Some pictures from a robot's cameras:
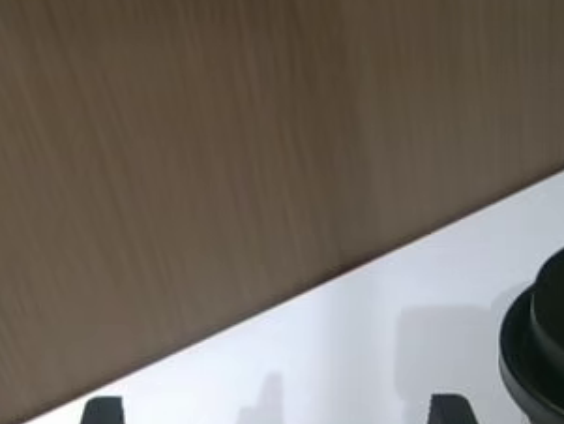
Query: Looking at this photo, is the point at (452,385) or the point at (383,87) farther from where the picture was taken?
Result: The point at (383,87)
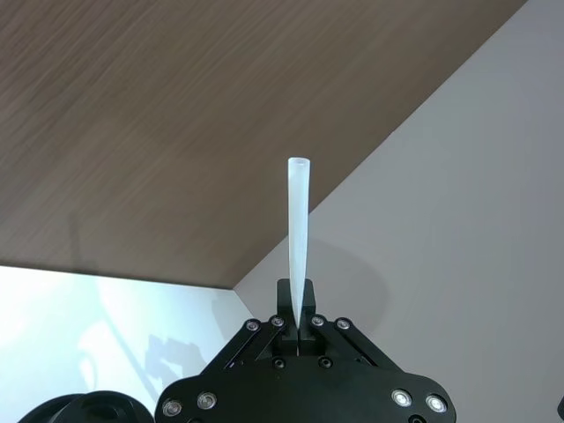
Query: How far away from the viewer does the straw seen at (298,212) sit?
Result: About 5.7 inches
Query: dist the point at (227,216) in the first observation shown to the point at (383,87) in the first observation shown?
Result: About 4.6 inches
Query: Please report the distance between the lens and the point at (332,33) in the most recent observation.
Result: About 15.7 inches
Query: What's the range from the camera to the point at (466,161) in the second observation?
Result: About 25.4 inches
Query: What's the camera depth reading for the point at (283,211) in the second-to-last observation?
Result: About 16.7 inches
